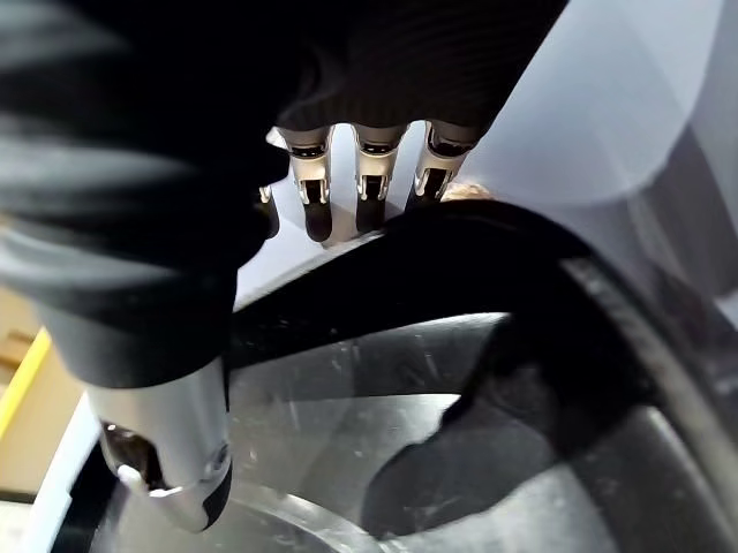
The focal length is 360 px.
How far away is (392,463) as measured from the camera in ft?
0.446

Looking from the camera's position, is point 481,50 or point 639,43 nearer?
point 481,50

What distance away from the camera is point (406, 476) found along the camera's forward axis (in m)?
0.133

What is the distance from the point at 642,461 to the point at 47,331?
0.147 metres

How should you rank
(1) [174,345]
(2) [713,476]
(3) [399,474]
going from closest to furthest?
(1) [174,345] → (2) [713,476] → (3) [399,474]

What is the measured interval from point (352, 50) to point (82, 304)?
6.0 centimetres

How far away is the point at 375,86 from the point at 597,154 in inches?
4.92

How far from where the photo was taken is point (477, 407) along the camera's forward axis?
13.0 centimetres

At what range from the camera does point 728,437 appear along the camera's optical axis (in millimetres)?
98

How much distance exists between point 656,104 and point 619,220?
0.173 ft

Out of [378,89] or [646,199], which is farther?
[646,199]

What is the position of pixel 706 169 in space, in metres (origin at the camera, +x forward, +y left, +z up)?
(0.133, -0.130, 0.046)

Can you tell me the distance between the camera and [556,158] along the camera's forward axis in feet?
0.521

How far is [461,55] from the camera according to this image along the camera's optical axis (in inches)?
2.69

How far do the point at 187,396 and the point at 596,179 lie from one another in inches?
6.60

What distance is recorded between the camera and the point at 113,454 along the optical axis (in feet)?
0.245

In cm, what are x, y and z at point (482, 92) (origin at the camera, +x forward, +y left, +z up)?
(8.0, -2.9, 4.4)

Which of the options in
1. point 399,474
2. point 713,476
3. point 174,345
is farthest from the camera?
point 399,474

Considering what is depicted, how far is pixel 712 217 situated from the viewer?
0.128 metres

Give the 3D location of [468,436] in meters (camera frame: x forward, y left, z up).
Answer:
(0.128, -0.041, -0.050)

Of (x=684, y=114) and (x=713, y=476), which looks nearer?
(x=713, y=476)

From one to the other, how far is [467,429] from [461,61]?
111 millimetres

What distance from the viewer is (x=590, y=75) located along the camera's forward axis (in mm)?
161
